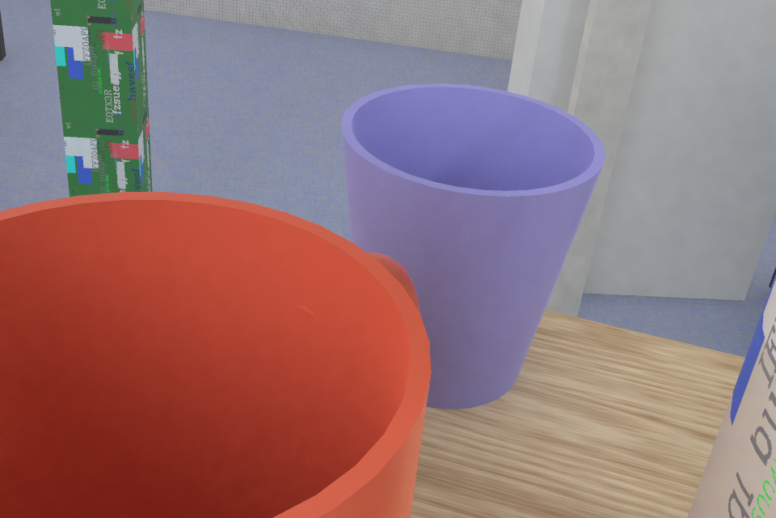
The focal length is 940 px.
(1) camera to the cup near (466, 234) distance pls
Use a full sentence.
Solution: Relative to the camera, the cup near (466, 234) sits at a depth of 9.6 in.
(2) The mug near (203, 363): less than 20 in from camera?
Solution: Yes.
(3) In terms of depth, which comes first from the camera: the surface at (192, 157) or the surface at (171, 252)? Use a full sentence.
Solution: Comparing the surface at (192, 157) and the surface at (171, 252), the smaller distance from the camera belongs to the surface at (171, 252).
